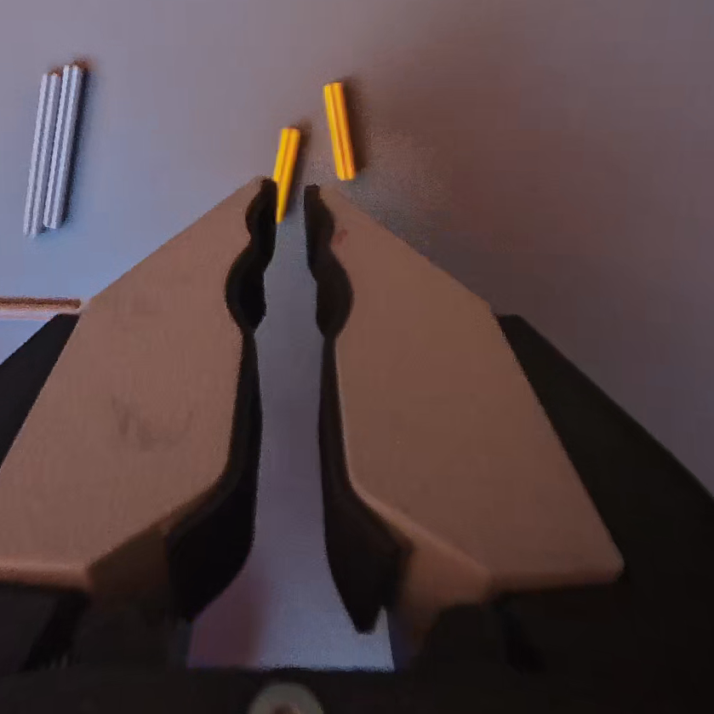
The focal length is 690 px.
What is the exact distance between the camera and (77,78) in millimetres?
145

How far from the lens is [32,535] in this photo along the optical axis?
0.223 feet

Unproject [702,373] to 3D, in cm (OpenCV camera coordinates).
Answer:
(9.5, 0.1, 20.7)

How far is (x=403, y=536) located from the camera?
7.2cm

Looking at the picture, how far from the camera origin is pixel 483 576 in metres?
0.07

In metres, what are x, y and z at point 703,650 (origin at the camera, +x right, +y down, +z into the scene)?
(0.028, 0.023, 0.066)

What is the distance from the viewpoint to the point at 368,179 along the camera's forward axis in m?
0.17

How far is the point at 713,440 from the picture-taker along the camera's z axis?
8.52 inches

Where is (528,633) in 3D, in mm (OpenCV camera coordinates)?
(14, 23, 66)

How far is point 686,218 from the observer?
7.39 inches

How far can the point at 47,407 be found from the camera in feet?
0.26

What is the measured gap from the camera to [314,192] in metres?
0.12
